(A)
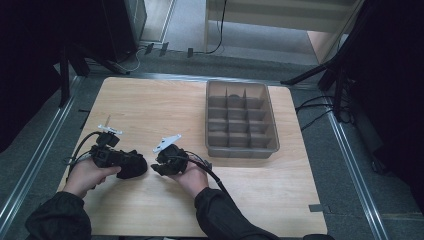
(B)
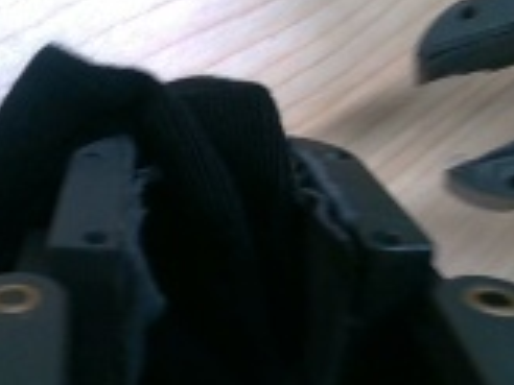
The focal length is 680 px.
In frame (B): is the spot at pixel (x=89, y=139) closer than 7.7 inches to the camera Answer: Yes
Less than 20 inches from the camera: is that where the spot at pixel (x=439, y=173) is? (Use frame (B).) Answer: Yes
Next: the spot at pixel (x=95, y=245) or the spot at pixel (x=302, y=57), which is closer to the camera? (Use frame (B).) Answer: The spot at pixel (x=95, y=245)
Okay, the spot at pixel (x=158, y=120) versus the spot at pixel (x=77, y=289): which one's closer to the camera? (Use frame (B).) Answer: The spot at pixel (x=77, y=289)
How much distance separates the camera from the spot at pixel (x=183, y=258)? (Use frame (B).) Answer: 3.8 inches
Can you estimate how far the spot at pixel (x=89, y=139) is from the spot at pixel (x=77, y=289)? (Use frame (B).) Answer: 1.2 inches
